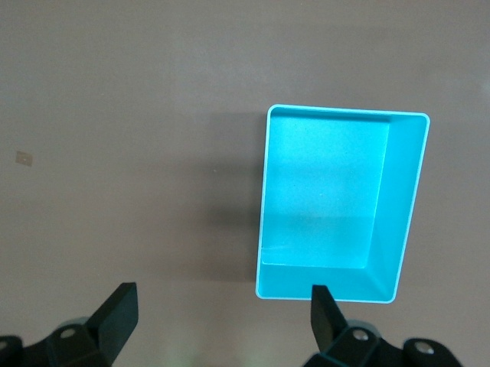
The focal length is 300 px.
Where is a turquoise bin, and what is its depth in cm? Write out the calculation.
Pixel: (342, 167)
Endpoints: (262, 200), (412, 210)
Size in pixels = sqrt((412 - 262)^2 + (210 - 200)^2) = 150 px
True size ≈ 25.2 cm
Depth = focal length * true size / size in pixels = 300 * 25.2 / 150 = 50.4 cm
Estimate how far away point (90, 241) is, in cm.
58.1
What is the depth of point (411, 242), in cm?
58.6
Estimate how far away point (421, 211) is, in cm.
57.1
